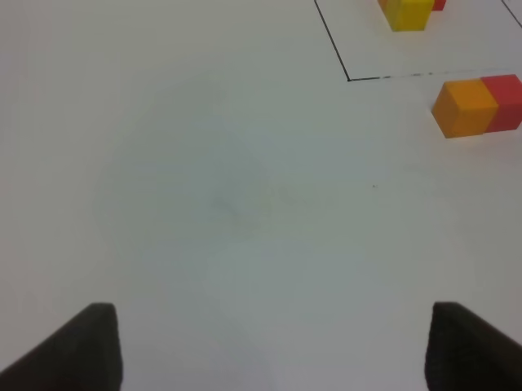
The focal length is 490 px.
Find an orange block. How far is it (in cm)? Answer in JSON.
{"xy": [465, 109], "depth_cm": 46.0}
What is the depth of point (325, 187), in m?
0.445
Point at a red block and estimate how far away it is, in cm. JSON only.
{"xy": [504, 89], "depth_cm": 47.4}
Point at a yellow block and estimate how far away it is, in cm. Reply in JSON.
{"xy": [406, 15], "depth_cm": 57.0}
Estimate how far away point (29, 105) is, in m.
0.493
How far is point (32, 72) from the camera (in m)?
0.521
